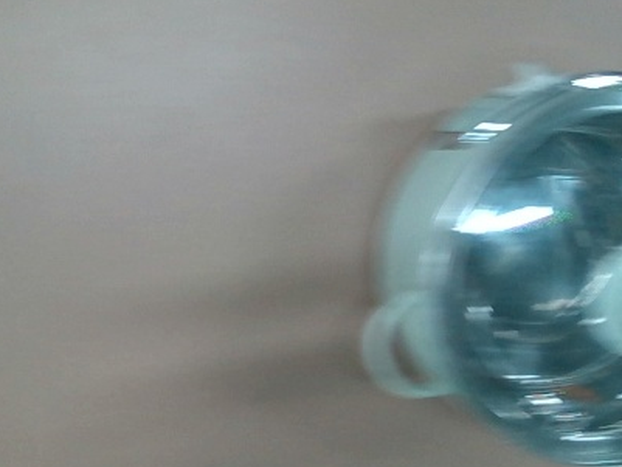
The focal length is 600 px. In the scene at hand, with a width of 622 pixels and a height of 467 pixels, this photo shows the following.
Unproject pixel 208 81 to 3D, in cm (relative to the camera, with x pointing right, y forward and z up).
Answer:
(-7.9, 46.3, 11.6)

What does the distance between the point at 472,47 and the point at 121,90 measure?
272 mm

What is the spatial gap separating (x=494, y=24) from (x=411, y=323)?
24.6 cm

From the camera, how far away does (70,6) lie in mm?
442

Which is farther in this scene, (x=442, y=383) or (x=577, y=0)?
(x=577, y=0)

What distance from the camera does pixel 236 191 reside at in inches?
18.75

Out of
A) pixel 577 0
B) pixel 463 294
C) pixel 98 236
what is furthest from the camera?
pixel 577 0

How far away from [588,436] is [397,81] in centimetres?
28.5

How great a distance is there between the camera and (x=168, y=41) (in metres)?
0.455

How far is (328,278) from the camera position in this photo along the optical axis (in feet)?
1.624

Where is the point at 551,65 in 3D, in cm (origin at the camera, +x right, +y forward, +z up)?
(18.5, 49.9, 13.0)

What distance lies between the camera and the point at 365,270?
19.65 inches

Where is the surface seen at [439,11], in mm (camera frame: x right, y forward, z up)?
(96, 482, 168)

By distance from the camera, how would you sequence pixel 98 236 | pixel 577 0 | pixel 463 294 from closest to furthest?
pixel 463 294
pixel 98 236
pixel 577 0

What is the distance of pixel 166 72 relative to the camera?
18.01 inches

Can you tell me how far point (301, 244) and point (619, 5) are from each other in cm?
30.6

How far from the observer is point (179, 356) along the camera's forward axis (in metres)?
0.485

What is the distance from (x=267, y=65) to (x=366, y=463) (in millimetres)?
342

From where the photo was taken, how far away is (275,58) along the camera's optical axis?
46.9cm

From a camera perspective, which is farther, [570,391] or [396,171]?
[396,171]

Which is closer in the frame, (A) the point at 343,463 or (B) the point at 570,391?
(B) the point at 570,391

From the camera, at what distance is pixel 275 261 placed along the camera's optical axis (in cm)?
48.7

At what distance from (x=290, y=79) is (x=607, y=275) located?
26.0cm
